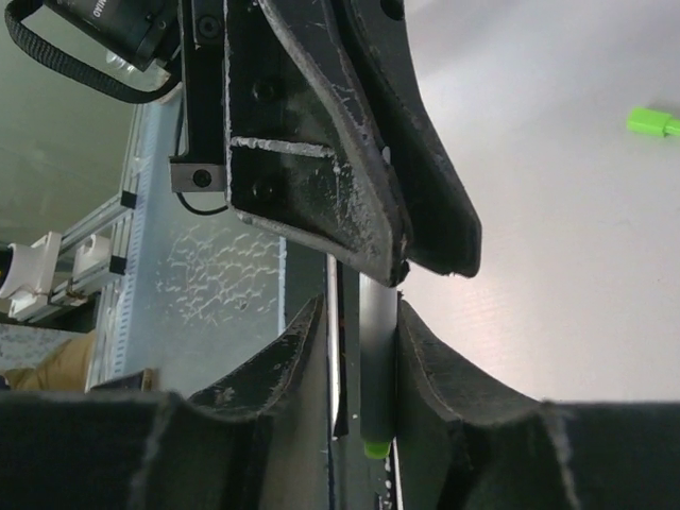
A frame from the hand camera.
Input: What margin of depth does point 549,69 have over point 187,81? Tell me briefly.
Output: That's about 21.0 centimetres.
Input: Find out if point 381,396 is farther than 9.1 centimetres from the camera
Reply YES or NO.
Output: YES
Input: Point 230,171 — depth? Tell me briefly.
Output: I'd estimate 14.1 centimetres.
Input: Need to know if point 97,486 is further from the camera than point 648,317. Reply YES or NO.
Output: NO
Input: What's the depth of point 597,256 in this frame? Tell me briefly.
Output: About 29.8 centimetres.
